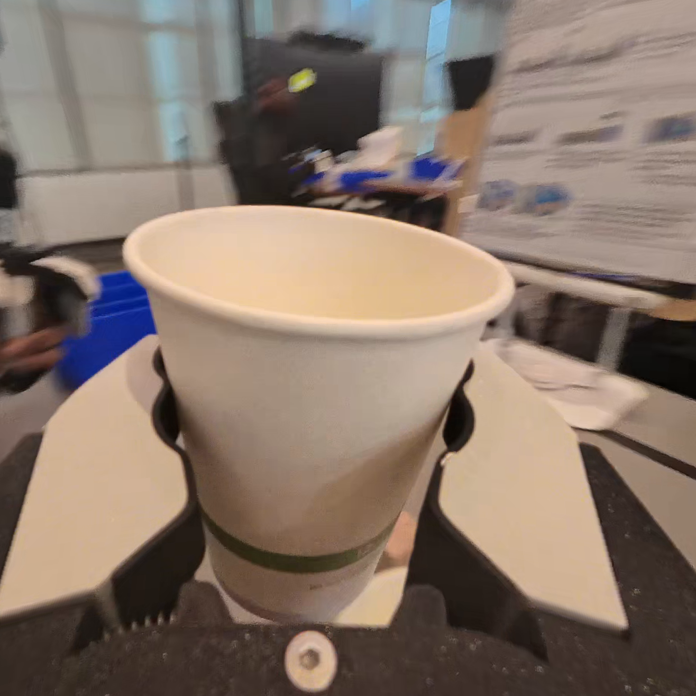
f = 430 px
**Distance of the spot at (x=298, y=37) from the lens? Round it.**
407 cm.

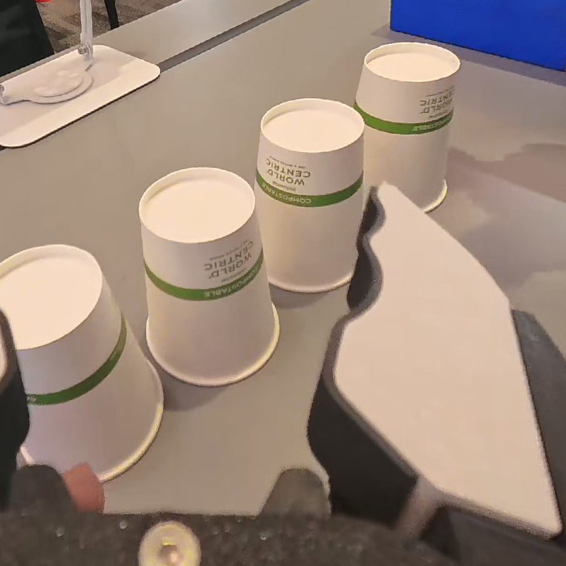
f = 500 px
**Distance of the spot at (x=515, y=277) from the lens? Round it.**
39 cm.

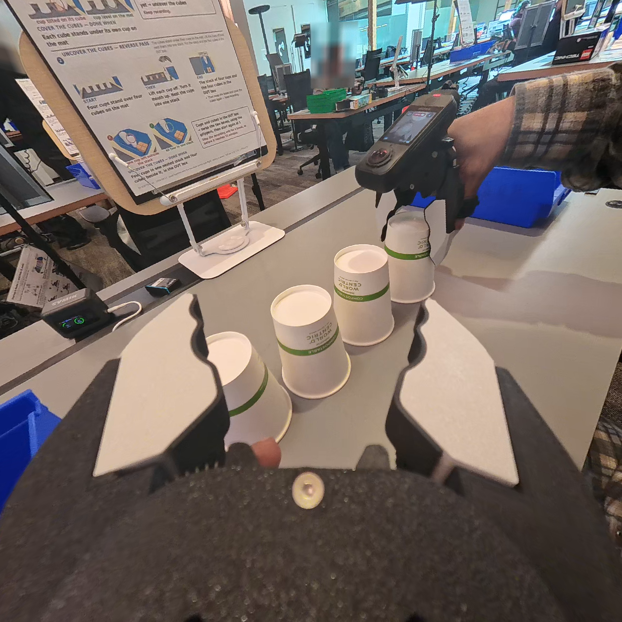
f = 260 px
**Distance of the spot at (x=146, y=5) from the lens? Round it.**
37 cm.

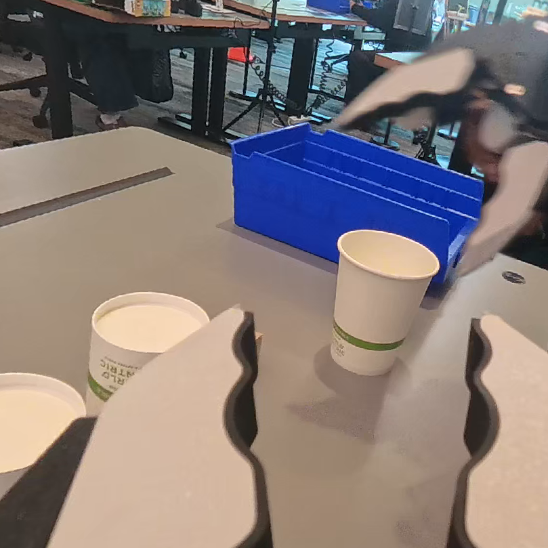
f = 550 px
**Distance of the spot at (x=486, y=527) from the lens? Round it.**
6 cm.

